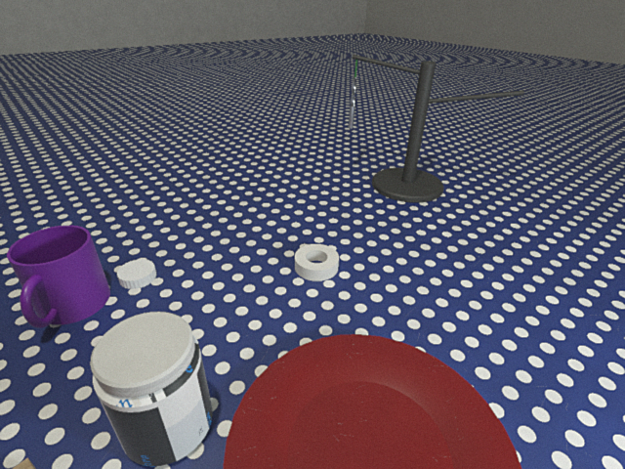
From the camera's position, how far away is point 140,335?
296 millimetres

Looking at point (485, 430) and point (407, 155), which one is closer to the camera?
point (485, 430)

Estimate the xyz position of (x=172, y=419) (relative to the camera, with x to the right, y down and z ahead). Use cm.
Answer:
(-10.8, 14.3, 28.9)

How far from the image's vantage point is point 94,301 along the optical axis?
18.07 inches

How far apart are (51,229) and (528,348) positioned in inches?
23.19

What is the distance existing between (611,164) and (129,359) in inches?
43.87

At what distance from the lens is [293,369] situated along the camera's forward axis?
15.24 inches

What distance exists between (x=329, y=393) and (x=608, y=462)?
251 millimetres

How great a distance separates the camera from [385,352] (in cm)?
40.8

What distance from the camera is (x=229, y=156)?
907 millimetres

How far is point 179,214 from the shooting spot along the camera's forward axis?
0.67m

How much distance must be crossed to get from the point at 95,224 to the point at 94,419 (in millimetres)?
382

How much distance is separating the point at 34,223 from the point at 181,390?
1.740 feet

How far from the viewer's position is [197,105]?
130.0cm

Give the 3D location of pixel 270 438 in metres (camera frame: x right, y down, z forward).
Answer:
(-0.037, 0.180, 0.331)

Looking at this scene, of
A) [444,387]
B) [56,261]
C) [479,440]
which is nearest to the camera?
[479,440]

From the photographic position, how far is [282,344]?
1.413 ft

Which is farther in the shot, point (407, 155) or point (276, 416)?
point (407, 155)

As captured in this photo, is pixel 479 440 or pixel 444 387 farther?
pixel 444 387

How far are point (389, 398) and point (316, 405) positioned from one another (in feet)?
0.24

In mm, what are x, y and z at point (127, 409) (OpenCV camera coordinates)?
(-132, 125, 268)

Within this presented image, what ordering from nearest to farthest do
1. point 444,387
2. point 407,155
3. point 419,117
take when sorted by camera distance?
1. point 444,387
2. point 419,117
3. point 407,155

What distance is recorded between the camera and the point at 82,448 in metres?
0.33
